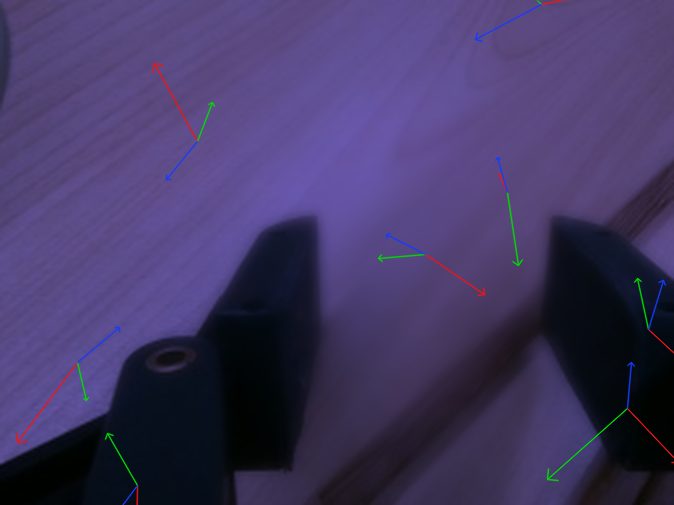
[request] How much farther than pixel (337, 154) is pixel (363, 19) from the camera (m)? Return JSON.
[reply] {"result_m": 0.023}
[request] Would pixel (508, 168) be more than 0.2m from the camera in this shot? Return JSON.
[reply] {"result": false}
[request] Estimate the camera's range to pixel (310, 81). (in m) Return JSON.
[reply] {"result_m": 0.145}
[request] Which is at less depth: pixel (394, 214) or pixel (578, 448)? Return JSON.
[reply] {"result": "pixel (578, 448)"}
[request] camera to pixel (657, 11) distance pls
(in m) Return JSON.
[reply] {"result_m": 0.162}
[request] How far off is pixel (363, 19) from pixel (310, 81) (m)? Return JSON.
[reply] {"result_m": 0.028}
